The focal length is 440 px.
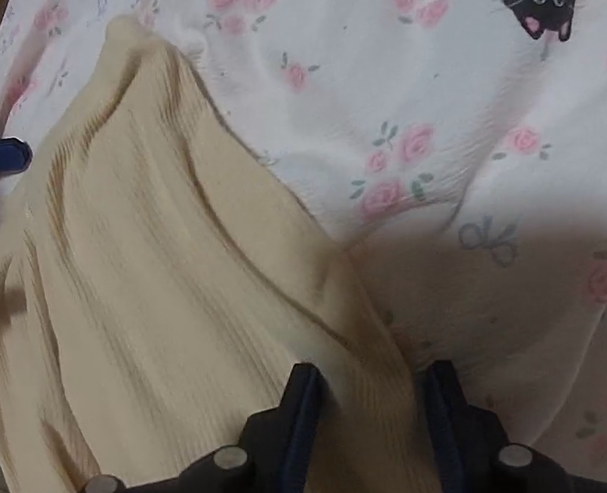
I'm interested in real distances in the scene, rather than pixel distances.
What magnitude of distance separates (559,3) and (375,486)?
0.155 m

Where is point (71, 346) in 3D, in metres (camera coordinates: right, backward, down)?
(-0.090, -0.147, 0.037)

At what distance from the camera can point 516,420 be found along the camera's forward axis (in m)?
0.098

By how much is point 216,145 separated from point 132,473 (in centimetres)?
11.5

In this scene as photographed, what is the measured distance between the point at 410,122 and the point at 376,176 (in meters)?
0.018

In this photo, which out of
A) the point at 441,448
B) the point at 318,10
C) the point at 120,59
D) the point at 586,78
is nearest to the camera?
the point at 441,448

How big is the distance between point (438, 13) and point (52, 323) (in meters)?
0.182

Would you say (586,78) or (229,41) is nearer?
(586,78)

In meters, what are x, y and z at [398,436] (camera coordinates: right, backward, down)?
(0.023, -0.101, 0.048)

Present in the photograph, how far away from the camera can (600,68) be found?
0.103 metres

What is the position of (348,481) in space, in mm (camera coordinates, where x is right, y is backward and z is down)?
(10, -101, 61)

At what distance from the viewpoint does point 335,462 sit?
103 millimetres

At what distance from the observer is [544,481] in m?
0.061

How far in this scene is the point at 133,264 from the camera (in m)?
0.140

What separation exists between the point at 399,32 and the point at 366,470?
13.0 centimetres

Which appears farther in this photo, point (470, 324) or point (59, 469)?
point (59, 469)

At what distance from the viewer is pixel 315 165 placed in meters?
0.127

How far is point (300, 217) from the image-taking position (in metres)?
0.124

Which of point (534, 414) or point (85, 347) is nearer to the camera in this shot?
point (534, 414)

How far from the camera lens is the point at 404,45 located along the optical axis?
0.123m

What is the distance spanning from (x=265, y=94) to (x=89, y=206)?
79mm

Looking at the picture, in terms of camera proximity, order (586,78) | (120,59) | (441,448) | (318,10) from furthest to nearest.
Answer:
(120,59) > (318,10) > (586,78) > (441,448)

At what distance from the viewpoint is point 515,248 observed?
0.107 meters
